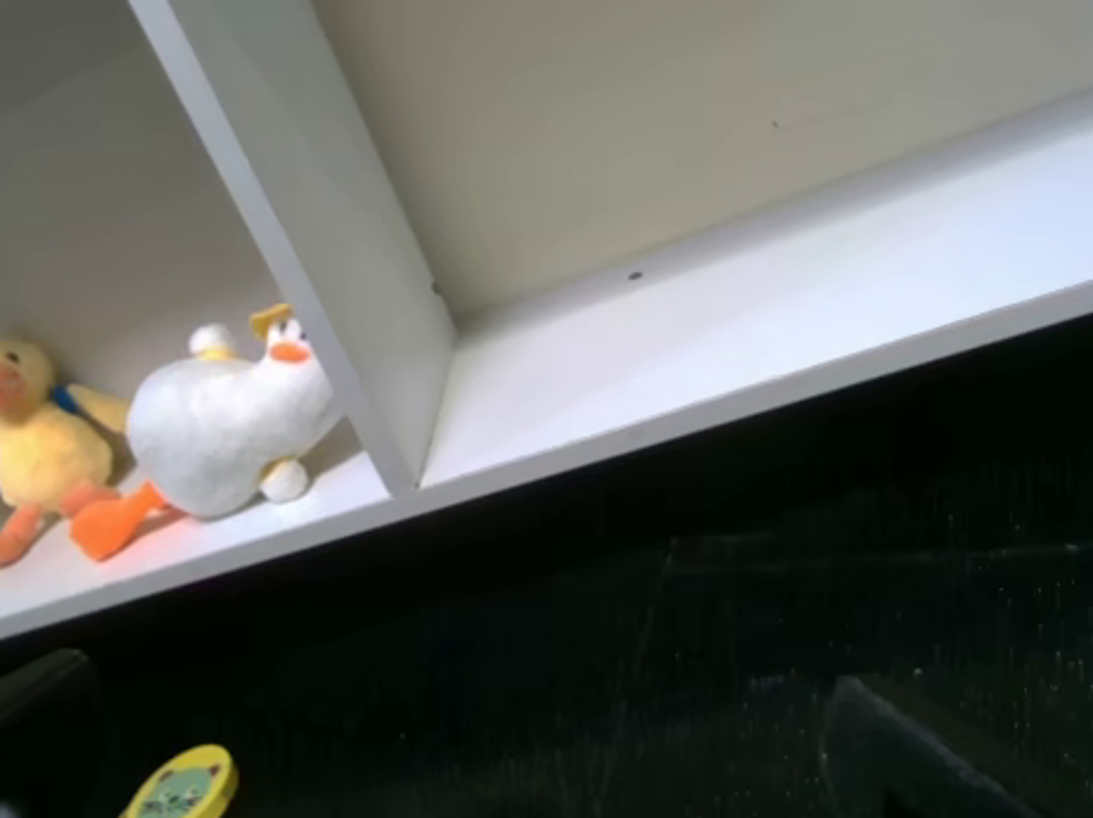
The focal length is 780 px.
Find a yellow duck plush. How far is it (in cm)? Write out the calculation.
Position in the image: (36, 442)
Endpoints: (29, 547), (44, 353)
Apparent size = sqrt((44 - 29)^2 + (547 - 353)^2) = 195 px
Real size: about 11.7 cm
Depth = focal length * real size / apparent size = 780 * 11.7 / 195 = 46.8 cm
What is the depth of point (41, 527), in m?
0.463
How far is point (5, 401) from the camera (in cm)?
45.3
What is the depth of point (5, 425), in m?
0.460
